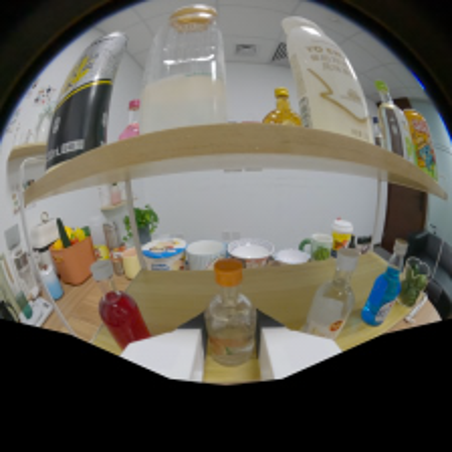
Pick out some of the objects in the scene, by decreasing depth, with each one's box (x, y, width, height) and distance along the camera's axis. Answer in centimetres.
- potted green plant: [123, 204, 36, 40]; 121.8 cm
- clear glass bottle: [109, 184, 12, 22]; 114.9 cm
- white bowl: [186, 240, 40, 30]; 57.5 cm
- white bowl: [272, 248, 39, 16]; 57.4 cm
- green mug: [299, 234, 34, 26]; 54.1 cm
- clear glass bottle: [119, 99, 20, 42]; 16.5 cm
- small yellow bottle: [262, 87, 41, 38]; 16.2 cm
- red liquid bottle: [91, 260, 60, 89]; 10.7 cm
- clear glass bottle: [301, 248, 58, 91]; 10.6 cm

